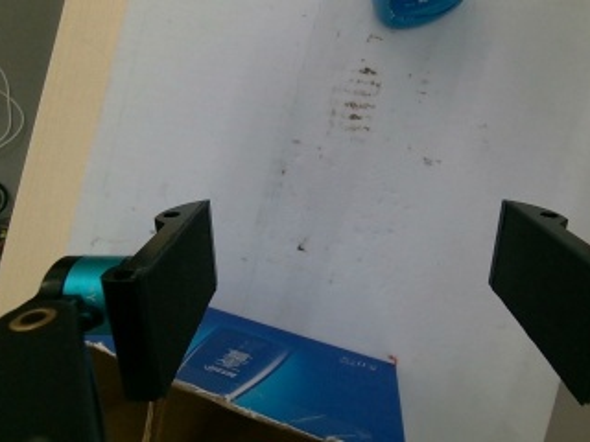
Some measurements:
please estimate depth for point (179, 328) 8.8 centimetres
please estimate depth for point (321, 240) 38.3 centimetres
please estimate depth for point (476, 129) 35.7 centimetres
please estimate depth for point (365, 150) 37.6 centimetres
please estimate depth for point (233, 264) 40.1 centimetres
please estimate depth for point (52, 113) 46.7 centimetres
